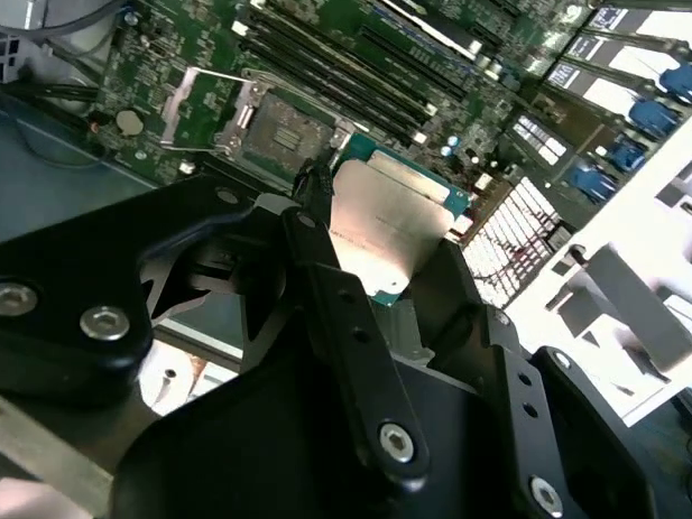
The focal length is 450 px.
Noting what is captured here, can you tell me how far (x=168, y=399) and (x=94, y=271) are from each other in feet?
1.579

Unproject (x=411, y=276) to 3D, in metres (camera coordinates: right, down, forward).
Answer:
(0.024, 0.006, 0.166)

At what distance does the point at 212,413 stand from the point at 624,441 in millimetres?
85

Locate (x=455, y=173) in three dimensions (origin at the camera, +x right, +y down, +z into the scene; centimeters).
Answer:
(9.0, -7.1, 36.2)

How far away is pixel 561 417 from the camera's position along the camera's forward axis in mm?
106

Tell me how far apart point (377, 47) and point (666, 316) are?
0.295 m

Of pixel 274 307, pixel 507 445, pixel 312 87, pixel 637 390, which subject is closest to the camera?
pixel 507 445

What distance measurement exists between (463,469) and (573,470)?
0.132ft

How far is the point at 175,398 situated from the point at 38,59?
0.352 m

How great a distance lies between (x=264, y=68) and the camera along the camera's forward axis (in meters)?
0.328

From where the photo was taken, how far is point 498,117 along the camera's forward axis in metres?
0.342

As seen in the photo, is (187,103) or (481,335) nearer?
(481,335)

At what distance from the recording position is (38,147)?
337 mm

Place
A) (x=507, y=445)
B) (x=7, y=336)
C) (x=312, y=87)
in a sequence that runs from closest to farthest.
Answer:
(x=7, y=336) → (x=507, y=445) → (x=312, y=87)

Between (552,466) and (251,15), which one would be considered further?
(251,15)

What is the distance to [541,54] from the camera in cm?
31.6

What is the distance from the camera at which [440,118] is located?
13.46 inches

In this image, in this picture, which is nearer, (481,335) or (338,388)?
(338,388)

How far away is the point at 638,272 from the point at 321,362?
1.475 ft

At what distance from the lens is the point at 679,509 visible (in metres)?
0.082

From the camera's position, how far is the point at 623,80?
240mm

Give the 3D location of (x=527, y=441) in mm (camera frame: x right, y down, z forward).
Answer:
(32, 32, 78)

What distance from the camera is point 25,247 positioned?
69mm
